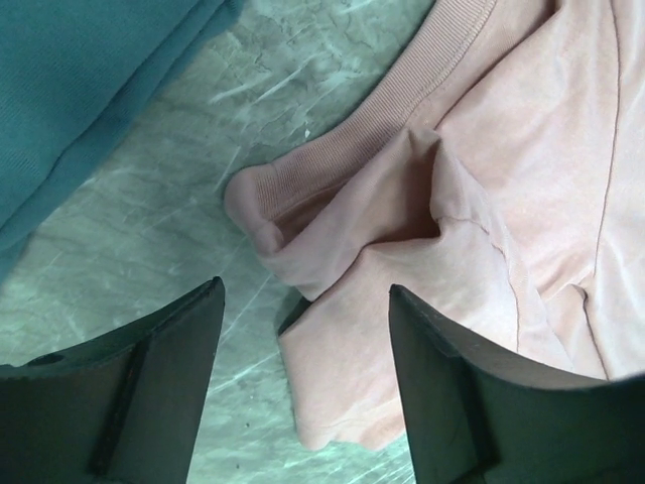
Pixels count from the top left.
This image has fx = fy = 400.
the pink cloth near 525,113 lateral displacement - right: 105 mm
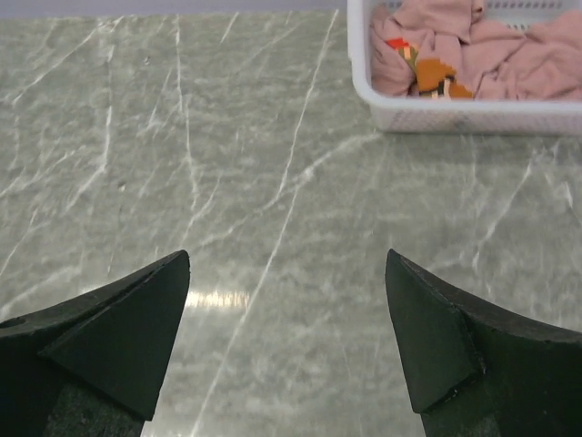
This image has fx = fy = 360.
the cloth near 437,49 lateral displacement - right: 170 mm
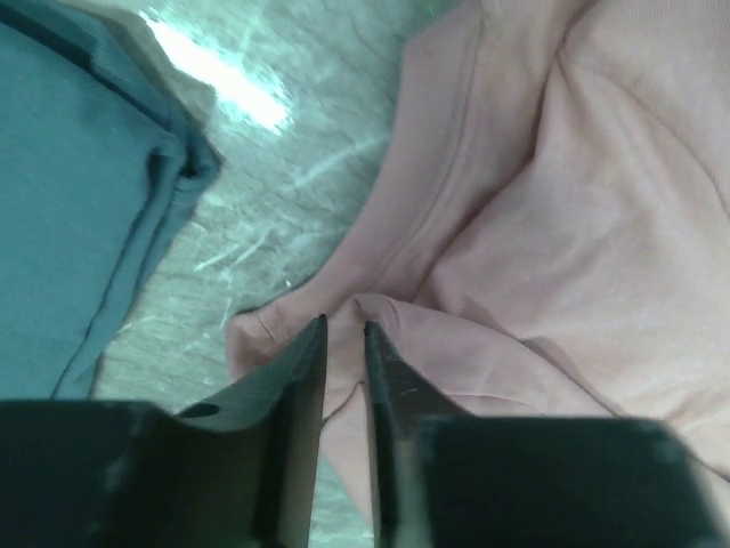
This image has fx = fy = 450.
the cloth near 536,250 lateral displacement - right: 73 mm
